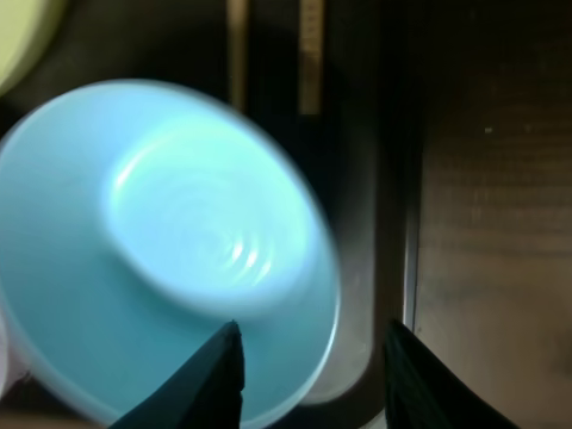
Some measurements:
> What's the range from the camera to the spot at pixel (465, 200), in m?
0.142 m
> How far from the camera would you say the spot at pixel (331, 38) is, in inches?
5.3 in
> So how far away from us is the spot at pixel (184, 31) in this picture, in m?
0.145 m
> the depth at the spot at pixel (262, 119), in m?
0.146 m
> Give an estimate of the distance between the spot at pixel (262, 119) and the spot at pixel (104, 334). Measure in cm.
10.5 cm
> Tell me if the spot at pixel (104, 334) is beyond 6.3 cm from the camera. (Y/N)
Y
